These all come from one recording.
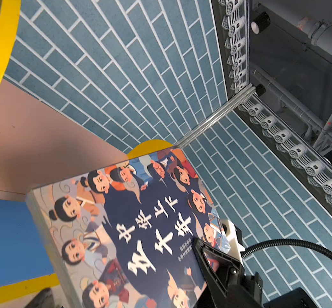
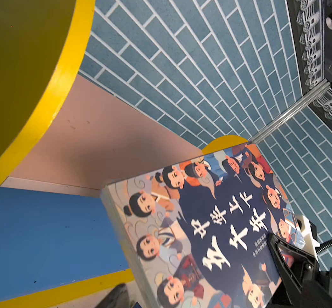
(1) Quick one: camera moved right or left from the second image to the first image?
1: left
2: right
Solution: 2
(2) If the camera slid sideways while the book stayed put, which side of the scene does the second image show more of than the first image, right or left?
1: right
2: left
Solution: 2
